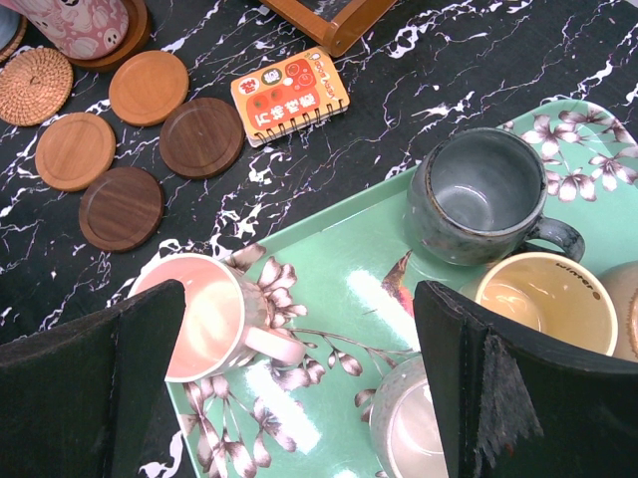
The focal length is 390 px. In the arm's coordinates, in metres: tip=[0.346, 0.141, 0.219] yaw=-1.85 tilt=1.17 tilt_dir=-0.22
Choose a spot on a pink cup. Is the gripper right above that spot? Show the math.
Pink cup: at (204, 314)
Where the gripper would land: (337, 325)
Error right in the image ~ -0.119 m
Error up in the image ~ 0.012 m
Image right, in the arm's axes = (cos(yaw), sin(yaw)) = (cos(-1.85), sin(-1.85)) = (-0.276, -0.961)
Image up, in the arm's axes = (-sin(yaw), cos(yaw)) = (0.961, -0.276)
Move = error right * image right + error up * image up = -0.119 * (-0.276, -0.961) + 0.012 * (0.961, -0.276) = (0.044, 0.111) m
Goal = tip + move = (0.346, 0.141) + (0.044, 0.111) = (0.390, 0.252) m
Distance to move = sqrt(0.044**2 + 0.111**2) = 0.119 m
Lined up (within 0.02 m)? 0.119 >= 0.02, so no
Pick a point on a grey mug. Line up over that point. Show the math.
Grey mug: at (478, 194)
Where the gripper would land: (337, 325)
Error right in the image ~ 0.128 m
Error up in the image ~ 0.110 m
Image right, in the arm's axes = (cos(yaw), sin(yaw)) = (cos(-1.85), sin(-1.85)) = (-0.276, -0.961)
Image up, in the arm's axes = (-sin(yaw), cos(yaw)) = (0.961, -0.276)
Move = error right * image right + error up * image up = 0.128 * (-0.276, -0.961) + 0.110 * (0.961, -0.276) = (0.070, -0.153) m
Goal = tip + move = (0.346, 0.141) + (0.070, -0.153) = (0.416, -0.012) m
Distance to move = sqrt(0.070**2 + (-0.153)**2) = 0.168 m
Lined up already (within 0.02 m)? 0.168 >= 0.02, so no
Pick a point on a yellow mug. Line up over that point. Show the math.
Yellow mug: at (543, 300)
Where the gripper would land: (337, 325)
Error right in the image ~ 0.159 m
Error up in the image ~ 0.013 m
Image right, in the arm's axes = (cos(yaw), sin(yaw)) = (cos(-1.85), sin(-1.85)) = (-0.276, -0.961)
Image up, in the arm's axes = (-sin(yaw), cos(yaw)) = (0.961, -0.276)
Move = error right * image right + error up * image up = 0.159 * (-0.276, -0.961) + 0.013 * (0.961, -0.276) = (-0.031, -0.156) m
Goal = tip + move = (0.346, 0.141) + (-0.031, -0.156) = (0.315, -0.015) m
Distance to move = sqrt((-0.031)**2 + (-0.156)**2) = 0.159 m
Lined up already (within 0.02 m)? 0.159 >= 0.02, so no
